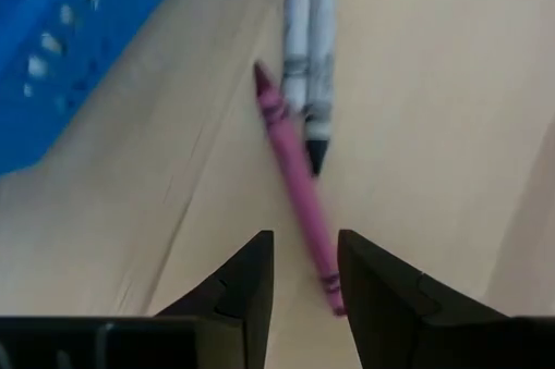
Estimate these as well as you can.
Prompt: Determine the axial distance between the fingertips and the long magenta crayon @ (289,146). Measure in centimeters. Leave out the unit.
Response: 2.4

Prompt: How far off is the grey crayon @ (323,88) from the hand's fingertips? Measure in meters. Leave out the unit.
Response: 0.055

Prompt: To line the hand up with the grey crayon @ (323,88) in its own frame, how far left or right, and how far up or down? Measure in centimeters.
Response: right by 0.7, up by 4.3

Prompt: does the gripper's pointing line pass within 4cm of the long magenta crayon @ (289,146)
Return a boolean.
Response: True

